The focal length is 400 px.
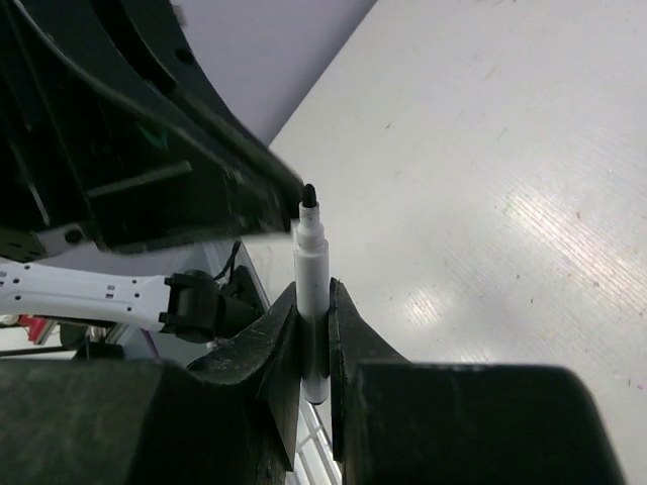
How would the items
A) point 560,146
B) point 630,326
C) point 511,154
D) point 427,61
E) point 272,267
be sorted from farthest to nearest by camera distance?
1. point 272,267
2. point 427,61
3. point 511,154
4. point 560,146
5. point 630,326

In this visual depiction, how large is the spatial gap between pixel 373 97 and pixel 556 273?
0.365 metres

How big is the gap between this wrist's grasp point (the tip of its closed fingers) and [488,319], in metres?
0.288

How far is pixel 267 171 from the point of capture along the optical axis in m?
0.115

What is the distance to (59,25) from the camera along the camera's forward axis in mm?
120

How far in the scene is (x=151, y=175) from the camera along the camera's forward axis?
0.135m

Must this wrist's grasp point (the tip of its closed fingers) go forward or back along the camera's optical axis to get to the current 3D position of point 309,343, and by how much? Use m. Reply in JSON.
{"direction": "back", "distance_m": 0.044}

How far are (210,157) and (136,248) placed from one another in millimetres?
57

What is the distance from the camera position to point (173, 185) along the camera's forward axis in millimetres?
129

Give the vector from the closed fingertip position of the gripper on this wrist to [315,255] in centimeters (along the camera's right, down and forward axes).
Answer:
(0.1, -1.5, -4.7)

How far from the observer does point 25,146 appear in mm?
138

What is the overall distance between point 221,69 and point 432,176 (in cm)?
40.3

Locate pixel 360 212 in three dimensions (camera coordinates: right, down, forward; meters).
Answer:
(0.039, -0.038, 0.540)

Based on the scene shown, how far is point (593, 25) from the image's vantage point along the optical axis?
1.310 feet

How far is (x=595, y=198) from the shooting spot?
1.155ft

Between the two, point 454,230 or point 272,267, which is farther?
point 272,267

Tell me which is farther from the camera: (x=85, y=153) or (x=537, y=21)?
(x=537, y=21)

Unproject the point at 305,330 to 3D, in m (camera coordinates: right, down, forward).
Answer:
(-0.007, 0.024, 0.104)

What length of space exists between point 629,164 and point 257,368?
1.296 feet

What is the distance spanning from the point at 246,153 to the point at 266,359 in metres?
0.065

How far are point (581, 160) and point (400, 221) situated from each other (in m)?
0.199

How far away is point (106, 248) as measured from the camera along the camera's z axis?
0.143m

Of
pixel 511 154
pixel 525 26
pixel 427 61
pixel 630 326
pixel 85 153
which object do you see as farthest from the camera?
pixel 427 61

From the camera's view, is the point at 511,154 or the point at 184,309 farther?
the point at 184,309

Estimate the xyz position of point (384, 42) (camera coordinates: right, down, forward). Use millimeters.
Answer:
(82, -305, 610)

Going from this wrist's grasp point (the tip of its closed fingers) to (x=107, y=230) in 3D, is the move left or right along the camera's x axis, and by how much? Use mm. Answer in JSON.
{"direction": "left", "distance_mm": 74}

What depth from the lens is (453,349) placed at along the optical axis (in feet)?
1.306
